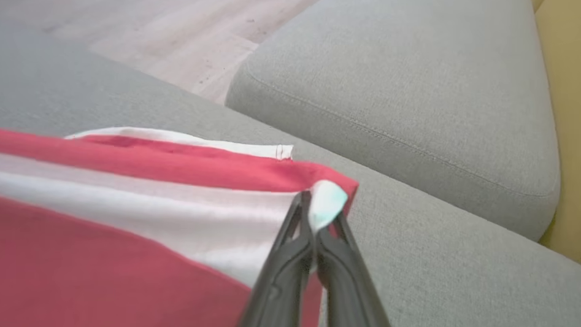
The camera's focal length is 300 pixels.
In the real scene, the spot at (x=2, y=121) and the spot at (x=319, y=13) are separated by 53 centimetres, point to point.
Looking at the spot at (x=472, y=298) and the spot at (x=235, y=130), the camera sits closer to the spot at (x=472, y=298).
The spot at (x=235, y=130) lies at a distance from the spot at (x=335, y=268) of about 30 centimetres.
In this image, the depth of the spot at (x=2, y=121) is roughly 31 centimetres.
